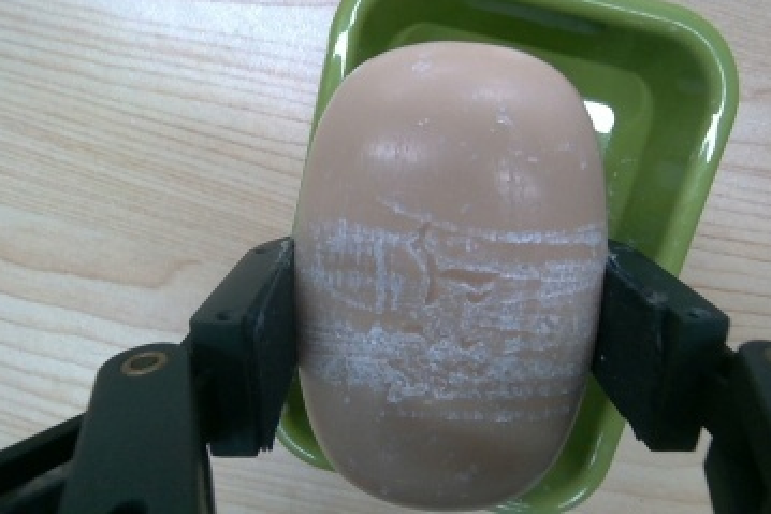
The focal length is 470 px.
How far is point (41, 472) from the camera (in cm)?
6.0
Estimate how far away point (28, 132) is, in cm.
14.6
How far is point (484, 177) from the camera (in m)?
0.070
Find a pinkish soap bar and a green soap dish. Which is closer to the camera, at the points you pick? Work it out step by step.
Pinkish soap bar: pixel (452, 246), depth: about 7.2 cm
Green soap dish: pixel (671, 117), depth: about 11.6 cm
Depths: 7.2 < 11.6
Closer to the camera: pinkish soap bar
